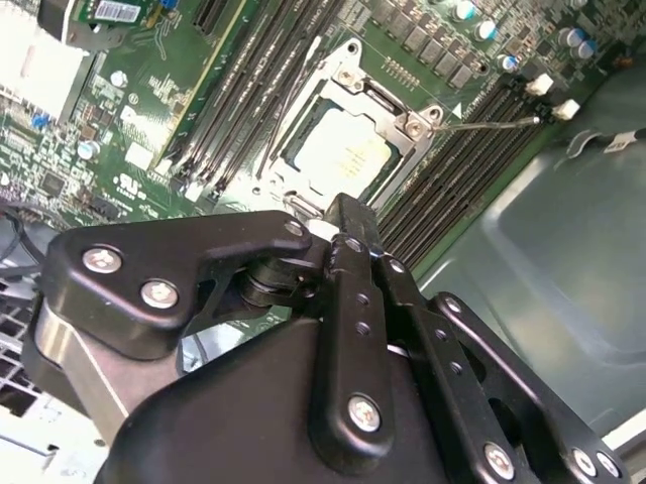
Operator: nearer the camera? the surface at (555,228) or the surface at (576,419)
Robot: The surface at (576,419)
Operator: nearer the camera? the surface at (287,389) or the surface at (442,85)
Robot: The surface at (287,389)
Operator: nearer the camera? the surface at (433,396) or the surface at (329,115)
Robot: The surface at (433,396)
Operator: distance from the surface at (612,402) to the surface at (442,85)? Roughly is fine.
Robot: 16 centimeters
